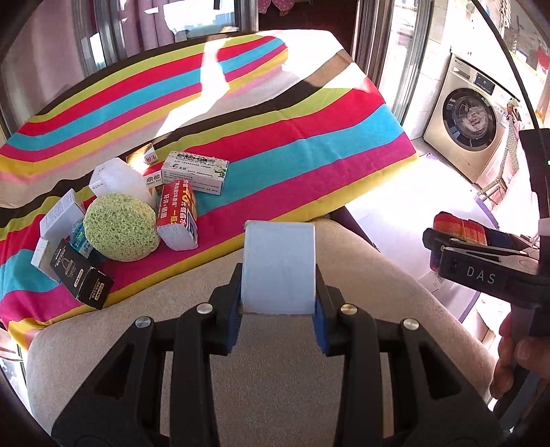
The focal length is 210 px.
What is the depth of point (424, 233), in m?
0.159
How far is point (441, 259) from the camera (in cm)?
10.0
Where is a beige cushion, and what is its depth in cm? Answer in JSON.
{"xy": [275, 378], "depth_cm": 11.0}
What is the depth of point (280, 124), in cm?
32.8
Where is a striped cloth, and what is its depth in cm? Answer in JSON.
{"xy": [275, 137], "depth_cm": 30.4}
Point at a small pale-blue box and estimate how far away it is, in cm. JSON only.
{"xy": [278, 268], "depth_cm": 9.5}
